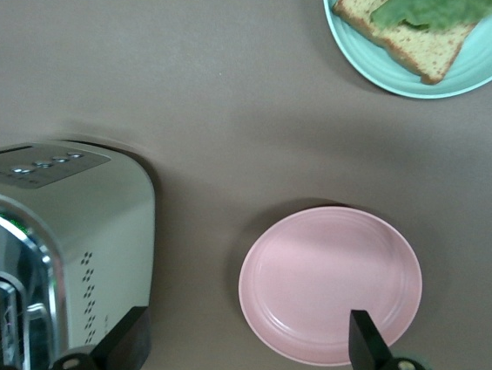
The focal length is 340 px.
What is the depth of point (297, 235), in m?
0.371
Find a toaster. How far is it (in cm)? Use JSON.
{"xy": [72, 204], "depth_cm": 22.9}
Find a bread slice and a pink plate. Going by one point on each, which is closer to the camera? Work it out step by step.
Bread slice: at (427, 52), depth ~ 29.2 cm
Pink plate: at (326, 262), depth ~ 38.1 cm
Depths: 29.2 < 38.1
Answer: bread slice
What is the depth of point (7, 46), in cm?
32.7
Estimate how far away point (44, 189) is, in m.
0.221
